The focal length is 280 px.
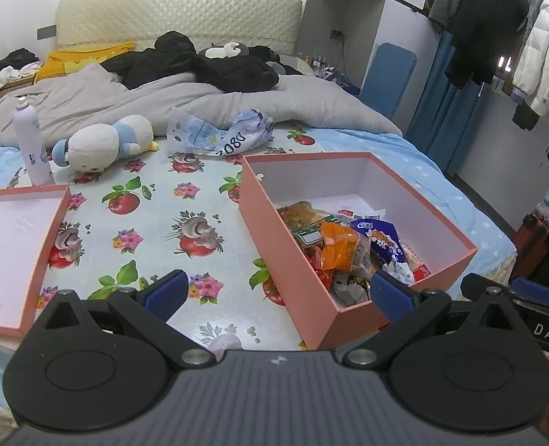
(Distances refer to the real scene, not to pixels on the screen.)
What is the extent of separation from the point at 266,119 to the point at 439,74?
209.4 centimetres

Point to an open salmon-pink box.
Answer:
(280, 234)

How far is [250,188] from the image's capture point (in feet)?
1.564

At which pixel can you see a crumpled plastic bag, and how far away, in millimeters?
(224, 136), 674 millimeters

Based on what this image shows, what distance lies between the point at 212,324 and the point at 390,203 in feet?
1.413

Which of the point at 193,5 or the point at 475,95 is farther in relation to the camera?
the point at 475,95

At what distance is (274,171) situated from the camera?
542mm

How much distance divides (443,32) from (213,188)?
95.35 inches

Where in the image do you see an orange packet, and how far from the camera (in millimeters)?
[338,243], 420 millimeters

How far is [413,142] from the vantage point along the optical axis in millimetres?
2346

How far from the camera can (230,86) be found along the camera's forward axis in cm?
89.7

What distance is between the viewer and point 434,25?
5.249ft

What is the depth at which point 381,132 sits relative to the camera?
1.001 meters

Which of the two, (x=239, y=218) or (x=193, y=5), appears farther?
(x=193, y=5)

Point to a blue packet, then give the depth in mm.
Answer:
(384,243), 453 mm

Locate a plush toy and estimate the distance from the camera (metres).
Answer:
(106,142), 0.518 metres

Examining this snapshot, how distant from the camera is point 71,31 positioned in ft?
3.875

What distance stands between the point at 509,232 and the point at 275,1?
2.547m

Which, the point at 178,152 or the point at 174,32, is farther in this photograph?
the point at 174,32

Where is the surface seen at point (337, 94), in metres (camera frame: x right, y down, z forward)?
(0.266, -0.542, 1.081)

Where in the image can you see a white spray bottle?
(31,140)

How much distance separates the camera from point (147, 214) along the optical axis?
505 millimetres

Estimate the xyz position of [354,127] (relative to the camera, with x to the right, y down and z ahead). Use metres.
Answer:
(0.296, -0.349, 0.969)
